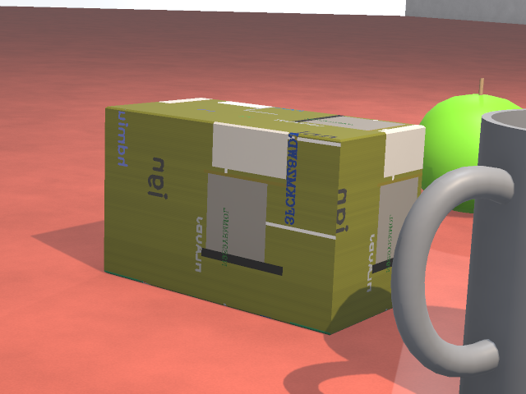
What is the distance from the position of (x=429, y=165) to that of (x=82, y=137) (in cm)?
37.3

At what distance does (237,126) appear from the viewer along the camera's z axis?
0.417 m

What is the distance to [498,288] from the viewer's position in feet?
1.031

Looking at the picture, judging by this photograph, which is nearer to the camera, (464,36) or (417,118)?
(417,118)

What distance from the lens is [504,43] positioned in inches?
114.48

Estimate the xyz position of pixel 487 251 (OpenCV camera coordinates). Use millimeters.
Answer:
(70, 17, 319)

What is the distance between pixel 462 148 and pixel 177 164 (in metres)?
0.223

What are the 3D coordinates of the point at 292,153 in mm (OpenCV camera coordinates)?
(12, -17, 401)

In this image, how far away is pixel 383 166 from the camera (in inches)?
16.34

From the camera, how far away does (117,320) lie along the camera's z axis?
41.2 cm

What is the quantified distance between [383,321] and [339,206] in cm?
6.0

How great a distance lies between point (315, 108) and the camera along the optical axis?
1163mm

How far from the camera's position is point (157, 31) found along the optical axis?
9.315 feet

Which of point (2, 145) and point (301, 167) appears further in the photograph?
point (2, 145)

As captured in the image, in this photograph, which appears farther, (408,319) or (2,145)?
(2,145)

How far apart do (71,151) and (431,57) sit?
58.58 inches

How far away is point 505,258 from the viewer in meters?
0.311

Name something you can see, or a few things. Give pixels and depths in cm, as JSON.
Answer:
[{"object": "mug", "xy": [488, 264], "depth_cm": 31.8}]
